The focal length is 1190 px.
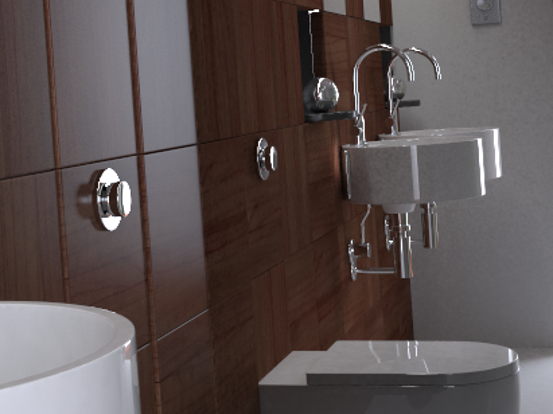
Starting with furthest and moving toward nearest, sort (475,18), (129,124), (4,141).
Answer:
(475,18)
(129,124)
(4,141)

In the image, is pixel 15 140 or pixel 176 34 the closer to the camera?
pixel 15 140

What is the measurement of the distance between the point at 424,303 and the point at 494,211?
211 millimetres

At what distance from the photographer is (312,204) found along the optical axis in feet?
7.39

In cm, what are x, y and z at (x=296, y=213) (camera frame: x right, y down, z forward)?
(4, 1, 226)

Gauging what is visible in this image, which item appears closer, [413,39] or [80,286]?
[80,286]

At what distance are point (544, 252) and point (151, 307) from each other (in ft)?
2.30

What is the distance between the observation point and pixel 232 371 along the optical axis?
233 cm

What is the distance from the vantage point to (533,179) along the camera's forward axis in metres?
2.15

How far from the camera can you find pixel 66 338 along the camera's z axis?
105 centimetres

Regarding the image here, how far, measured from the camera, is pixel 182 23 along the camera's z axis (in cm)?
223

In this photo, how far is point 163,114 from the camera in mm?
2115

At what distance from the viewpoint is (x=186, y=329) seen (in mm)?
2194

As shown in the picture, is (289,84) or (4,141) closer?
(4,141)

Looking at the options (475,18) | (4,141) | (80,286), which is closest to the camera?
(4,141)

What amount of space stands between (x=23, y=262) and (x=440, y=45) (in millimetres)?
921

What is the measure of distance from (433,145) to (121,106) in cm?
59

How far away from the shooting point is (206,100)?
228 centimetres

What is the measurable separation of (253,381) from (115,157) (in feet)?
2.03

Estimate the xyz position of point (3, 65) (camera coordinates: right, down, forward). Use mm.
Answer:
(-364, -188, 1561)

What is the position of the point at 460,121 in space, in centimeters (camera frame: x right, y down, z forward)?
(33, -15, 217)

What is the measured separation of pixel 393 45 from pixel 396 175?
0.24 metres

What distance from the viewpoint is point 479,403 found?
222 cm
